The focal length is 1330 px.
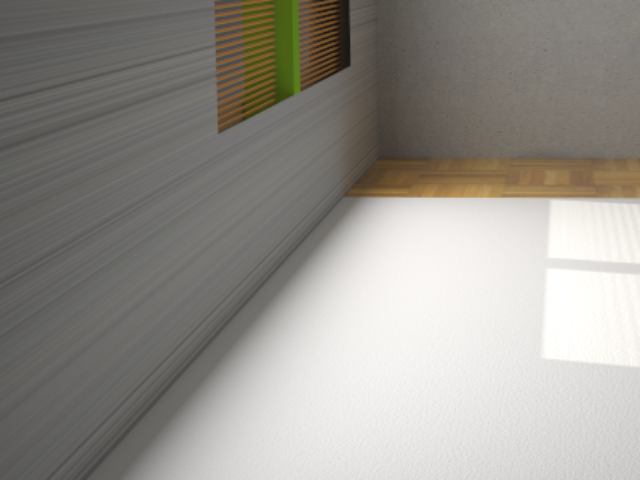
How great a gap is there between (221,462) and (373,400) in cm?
57

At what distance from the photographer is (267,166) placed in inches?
207

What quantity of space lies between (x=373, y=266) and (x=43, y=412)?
2.53 m

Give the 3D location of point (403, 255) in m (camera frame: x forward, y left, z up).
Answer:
(5.65, -0.35, -0.07)

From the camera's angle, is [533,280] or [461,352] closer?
[461,352]

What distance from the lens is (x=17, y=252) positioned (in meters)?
2.93

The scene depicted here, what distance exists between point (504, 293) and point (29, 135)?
243cm

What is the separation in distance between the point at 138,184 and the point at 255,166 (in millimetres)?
1388

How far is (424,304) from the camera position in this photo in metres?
4.87

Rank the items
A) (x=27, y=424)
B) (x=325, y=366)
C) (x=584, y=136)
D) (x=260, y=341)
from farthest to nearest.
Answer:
(x=584, y=136) → (x=260, y=341) → (x=325, y=366) → (x=27, y=424)

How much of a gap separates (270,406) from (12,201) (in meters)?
1.21

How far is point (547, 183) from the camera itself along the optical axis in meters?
7.29

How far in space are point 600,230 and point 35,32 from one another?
11.8ft

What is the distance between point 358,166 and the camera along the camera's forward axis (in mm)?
7533

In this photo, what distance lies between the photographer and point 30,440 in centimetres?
304

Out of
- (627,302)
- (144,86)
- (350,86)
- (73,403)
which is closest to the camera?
(73,403)

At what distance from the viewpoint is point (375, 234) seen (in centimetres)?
609

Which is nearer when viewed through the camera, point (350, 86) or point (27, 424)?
point (27, 424)

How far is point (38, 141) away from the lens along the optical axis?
3.02 m

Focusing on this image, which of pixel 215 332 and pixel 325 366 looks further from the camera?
pixel 215 332

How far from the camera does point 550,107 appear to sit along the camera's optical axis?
26.7 ft

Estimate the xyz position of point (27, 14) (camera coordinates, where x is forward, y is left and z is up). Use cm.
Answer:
(293, 62, 49)

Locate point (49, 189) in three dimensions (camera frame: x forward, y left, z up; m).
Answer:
(3.09, 0.60, 0.12)
